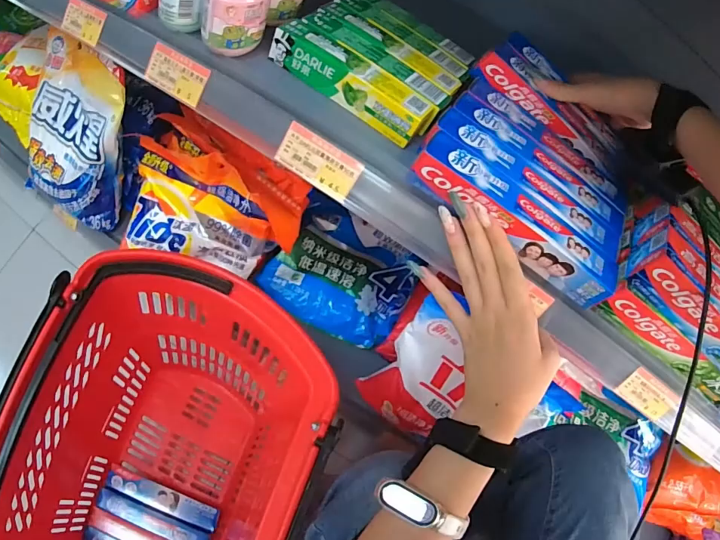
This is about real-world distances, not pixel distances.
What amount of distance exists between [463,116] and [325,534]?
362 mm

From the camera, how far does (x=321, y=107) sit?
1.175 ft

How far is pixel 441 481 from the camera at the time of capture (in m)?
0.293

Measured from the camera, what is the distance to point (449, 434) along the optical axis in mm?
311

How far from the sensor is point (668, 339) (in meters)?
0.331

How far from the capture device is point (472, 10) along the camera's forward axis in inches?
20.54

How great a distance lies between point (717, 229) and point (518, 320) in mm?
222

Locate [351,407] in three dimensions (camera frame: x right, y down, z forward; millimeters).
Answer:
(-16, 218, 719)

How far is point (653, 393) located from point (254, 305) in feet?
1.335

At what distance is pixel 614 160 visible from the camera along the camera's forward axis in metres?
0.388

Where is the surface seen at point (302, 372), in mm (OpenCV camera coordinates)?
(-60, 103, 463)

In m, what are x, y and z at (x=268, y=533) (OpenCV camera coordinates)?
(-0.094, 0.246, 0.385)

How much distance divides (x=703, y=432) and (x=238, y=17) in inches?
22.79

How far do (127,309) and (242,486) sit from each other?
28.7cm

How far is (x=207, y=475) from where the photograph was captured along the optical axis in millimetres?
659

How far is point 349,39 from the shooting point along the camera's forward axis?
353 mm

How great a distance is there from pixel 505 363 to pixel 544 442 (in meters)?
0.193

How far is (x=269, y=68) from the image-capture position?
1.180ft
